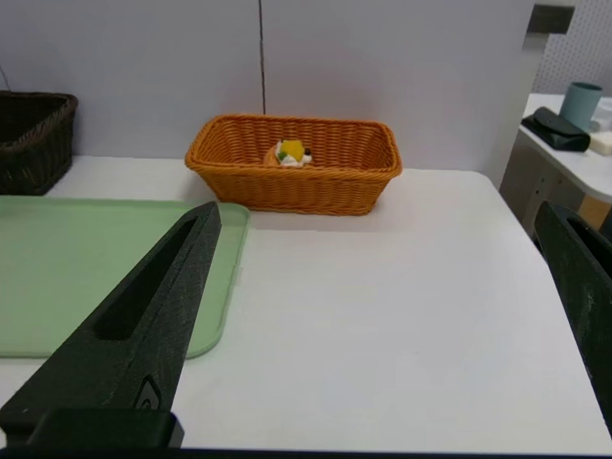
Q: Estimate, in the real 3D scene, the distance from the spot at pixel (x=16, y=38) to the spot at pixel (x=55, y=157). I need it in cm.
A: 18.1cm or so.
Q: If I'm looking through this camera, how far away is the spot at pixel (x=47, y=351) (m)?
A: 0.411m or so.
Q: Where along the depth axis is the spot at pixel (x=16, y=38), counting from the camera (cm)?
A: 64.5cm or so.
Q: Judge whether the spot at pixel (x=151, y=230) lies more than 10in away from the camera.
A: Yep
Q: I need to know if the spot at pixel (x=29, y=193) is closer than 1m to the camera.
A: Yep
